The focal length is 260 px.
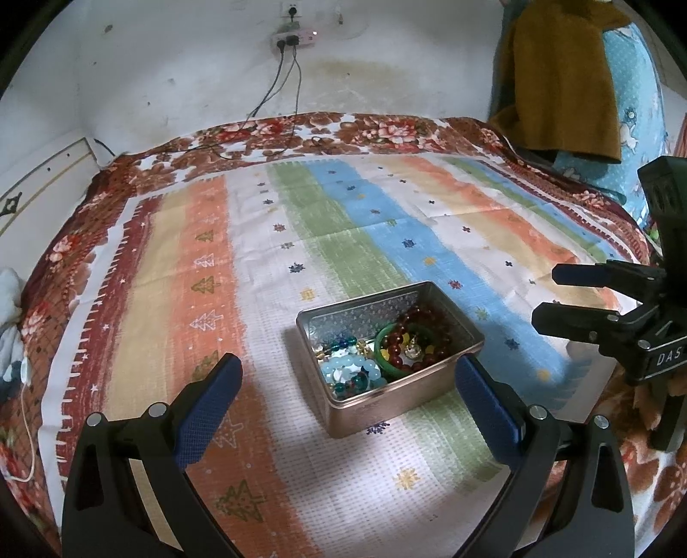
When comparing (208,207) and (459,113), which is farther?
(459,113)

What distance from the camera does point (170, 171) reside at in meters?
0.666

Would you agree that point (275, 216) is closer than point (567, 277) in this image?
No

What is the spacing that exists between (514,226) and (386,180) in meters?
0.337

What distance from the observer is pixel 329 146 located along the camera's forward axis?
2.802ft

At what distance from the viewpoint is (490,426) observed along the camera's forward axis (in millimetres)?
70

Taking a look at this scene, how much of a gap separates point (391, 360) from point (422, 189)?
481 mm

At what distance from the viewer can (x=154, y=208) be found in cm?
50.8

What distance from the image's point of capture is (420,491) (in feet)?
0.530

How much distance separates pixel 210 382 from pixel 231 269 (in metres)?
0.305

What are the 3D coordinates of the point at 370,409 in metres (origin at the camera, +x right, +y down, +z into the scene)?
(0.017, 0.092, 0.177)

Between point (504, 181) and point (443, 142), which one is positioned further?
point (443, 142)

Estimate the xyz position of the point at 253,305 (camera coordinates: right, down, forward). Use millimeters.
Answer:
(-115, 27, 307)

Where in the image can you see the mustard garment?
[558, 82]

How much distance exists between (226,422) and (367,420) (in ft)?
0.412

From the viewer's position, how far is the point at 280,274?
1.167 ft

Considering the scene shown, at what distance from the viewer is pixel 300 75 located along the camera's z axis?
0.849 meters

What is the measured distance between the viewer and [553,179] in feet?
2.735
